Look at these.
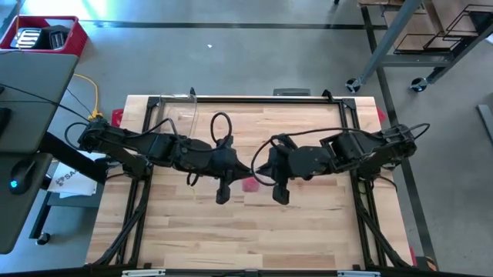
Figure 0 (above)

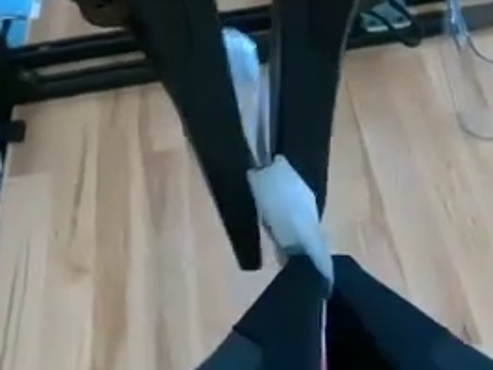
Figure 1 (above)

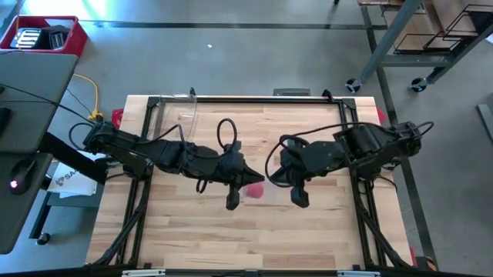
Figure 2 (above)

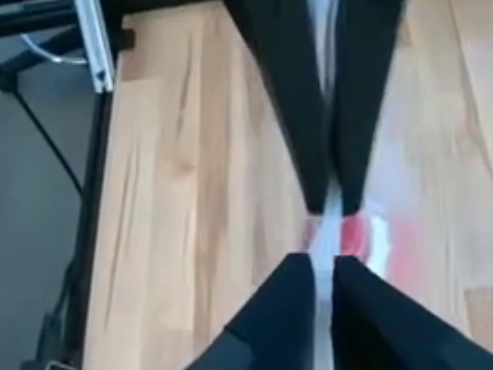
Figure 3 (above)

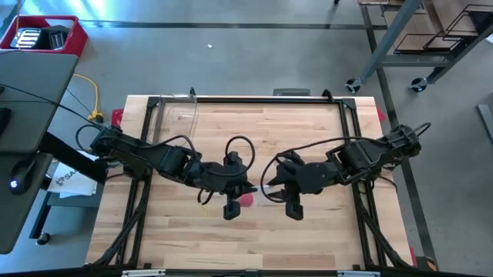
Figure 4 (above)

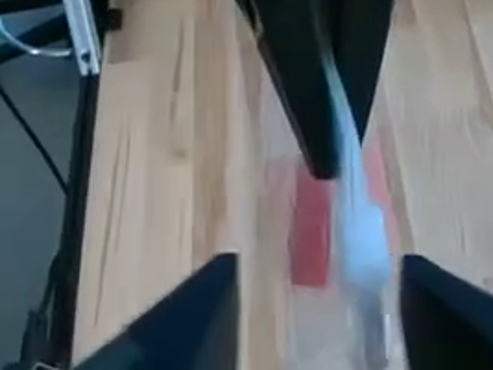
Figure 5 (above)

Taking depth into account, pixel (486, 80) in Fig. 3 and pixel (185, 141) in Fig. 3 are 294 millimeters apart.
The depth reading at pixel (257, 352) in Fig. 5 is 444 millimeters.
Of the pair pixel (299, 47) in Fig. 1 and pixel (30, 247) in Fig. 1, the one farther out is pixel (30, 247) in Fig. 1.
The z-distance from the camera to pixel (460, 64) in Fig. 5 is 529 millimeters.
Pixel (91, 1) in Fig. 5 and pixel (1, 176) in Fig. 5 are 1052 millimeters apart.
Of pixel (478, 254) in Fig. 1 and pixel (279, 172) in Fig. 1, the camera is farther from pixel (478, 254) in Fig. 1.
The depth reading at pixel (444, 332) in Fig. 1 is 74 millimeters.
